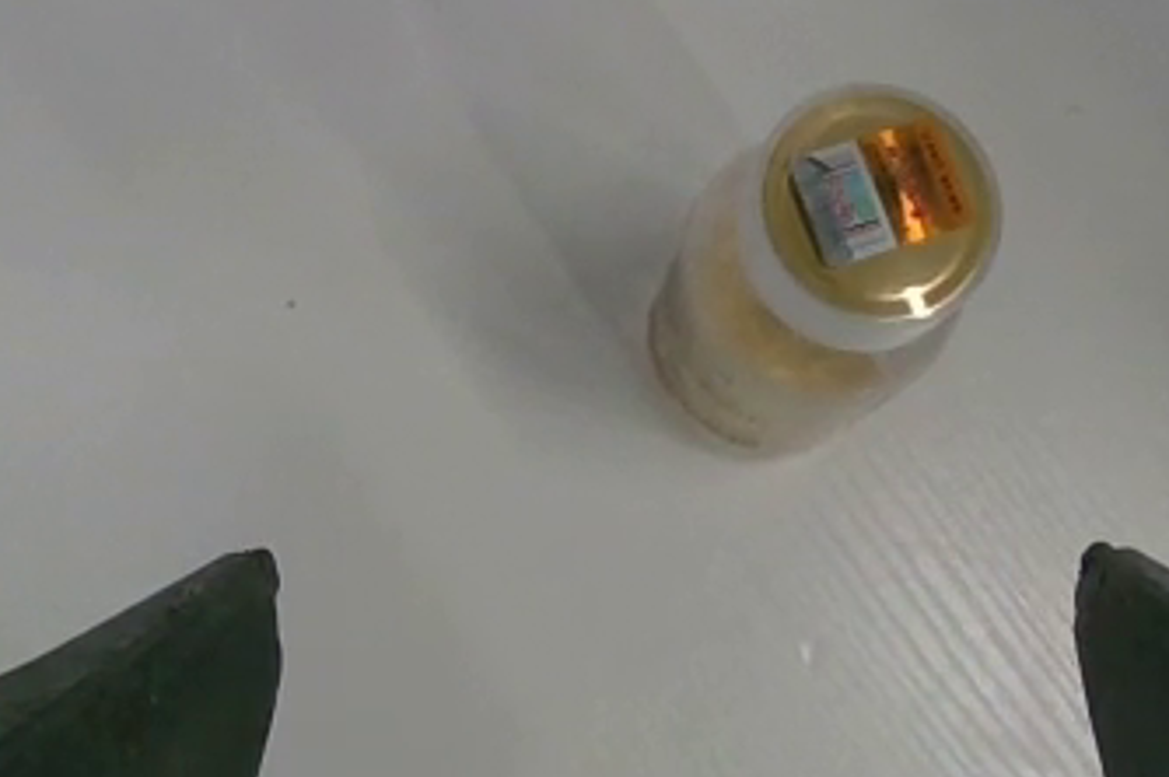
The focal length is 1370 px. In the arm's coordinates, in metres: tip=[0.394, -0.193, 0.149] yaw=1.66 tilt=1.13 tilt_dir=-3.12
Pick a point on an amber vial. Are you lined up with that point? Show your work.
Amber vial: at (834, 253)
Where the gripper would land, going straight down: (591, 668)
Offset right in the picture ≈ 0.029 m
Offset up in the picture ≈ 0.056 m
Picture right, in the arm's axes = (cos(yaw), sin(yaw)) = (cos(1.66), sin(1.66)) = (-0.089, 0.996)
Picture up, in the arm's axes = (-sin(yaw), cos(yaw)) = (-0.996, -0.089)
Move = offset right · picture right + offset up · picture up = 0.029 · (-0.089, 0.996) + 0.056 · (-0.996, -0.089) = (-0.058, 0.024) m
Target = tip + move = (0.394, -0.193) + (-0.058, 0.024) = (0.336, -0.169) m
Length of the move = √((-0.058)² + 0.024²) = 0.063 m
Lined up (within 0.02 m)? 0.063 ≥ 0.02, so no
